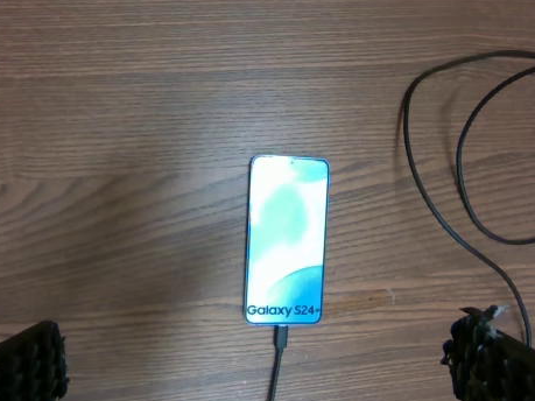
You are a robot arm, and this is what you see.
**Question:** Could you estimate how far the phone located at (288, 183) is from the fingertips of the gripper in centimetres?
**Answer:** 26.7 cm.

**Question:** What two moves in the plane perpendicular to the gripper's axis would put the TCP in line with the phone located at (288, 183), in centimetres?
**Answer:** Right: 3.9 cm, then down: 6.3 cm.

